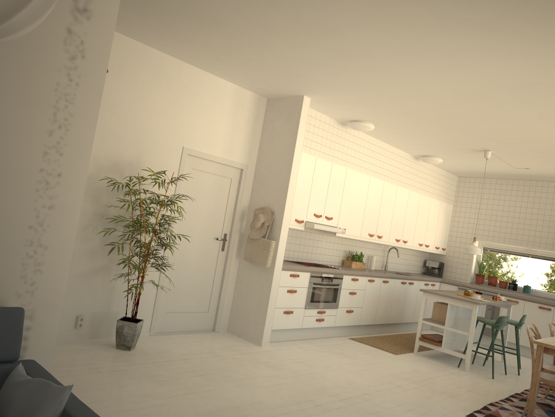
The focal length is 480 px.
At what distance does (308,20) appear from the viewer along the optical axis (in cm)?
357

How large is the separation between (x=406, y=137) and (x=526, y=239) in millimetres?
3293

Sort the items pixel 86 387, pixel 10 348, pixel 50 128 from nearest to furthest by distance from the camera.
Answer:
1. pixel 10 348
2. pixel 50 128
3. pixel 86 387

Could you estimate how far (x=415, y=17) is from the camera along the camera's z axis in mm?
3228

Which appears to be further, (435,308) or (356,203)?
(356,203)

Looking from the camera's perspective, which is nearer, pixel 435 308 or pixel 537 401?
pixel 537 401

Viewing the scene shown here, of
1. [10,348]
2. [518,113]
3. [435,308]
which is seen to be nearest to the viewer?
[10,348]

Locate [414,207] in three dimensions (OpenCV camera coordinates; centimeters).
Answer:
(233, 5, 817)

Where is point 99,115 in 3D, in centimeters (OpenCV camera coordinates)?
(-165, -83, 447)

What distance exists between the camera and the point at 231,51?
14.8ft

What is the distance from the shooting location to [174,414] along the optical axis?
10.6ft

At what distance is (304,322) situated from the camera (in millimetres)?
5996

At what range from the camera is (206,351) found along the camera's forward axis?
15.9 feet

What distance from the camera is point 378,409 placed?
4.02 meters

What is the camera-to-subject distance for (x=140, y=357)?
14.1ft

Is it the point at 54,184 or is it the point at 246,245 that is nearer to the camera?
the point at 54,184

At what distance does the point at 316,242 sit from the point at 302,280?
3.62ft

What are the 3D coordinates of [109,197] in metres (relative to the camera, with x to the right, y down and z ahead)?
(-1.61, -0.07, 4.61)

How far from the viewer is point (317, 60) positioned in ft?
14.3

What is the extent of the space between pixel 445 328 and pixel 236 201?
312cm

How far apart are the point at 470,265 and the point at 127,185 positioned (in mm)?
6798

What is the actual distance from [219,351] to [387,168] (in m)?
4.00

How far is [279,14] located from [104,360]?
3.14 meters
